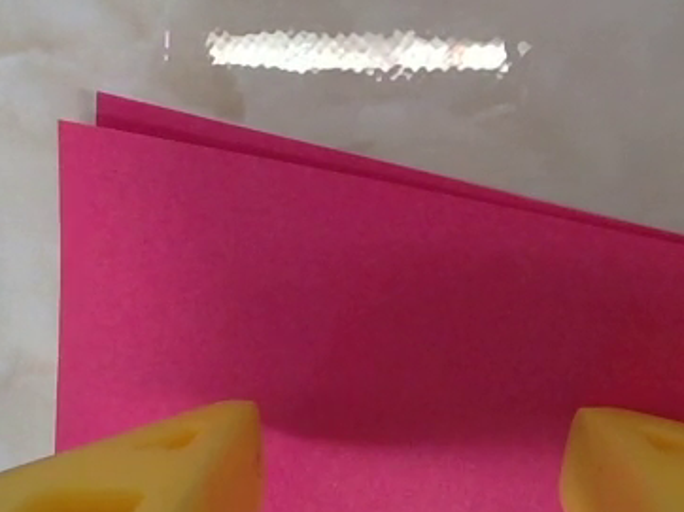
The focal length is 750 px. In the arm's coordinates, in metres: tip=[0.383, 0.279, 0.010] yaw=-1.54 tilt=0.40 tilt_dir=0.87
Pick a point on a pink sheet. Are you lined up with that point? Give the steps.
Pink sheet: pixel (416, 325)
Where the gripper would land: (432, 423)
Gap right in the picture ~ -0.002 m
Gap up in the picture ~ 0.013 m
Picture right, in the arm's axes = (cos(yaw), sin(yaw)) = (cos(-1.54), sin(-1.54)) = (0.031, -1.000)
Picture up, in the arm's axes = (-sin(yaw), cos(yaw)) = (1.000, 0.031)
Move = gap right * picture right + gap up * picture up = -0.002 * (0.031, -1.000) + 0.013 * (1.000, 0.031) = (0.013, 0.002) m
New position = tip + move = (0.383, 0.279) + (0.013, 0.002) = (0.396, 0.281) m
Length of the move = sqrt(0.013**2 + 0.002**2) = 0.013 m
Lined up (within 0.02 m)? 0.013 < 0.02, so yes
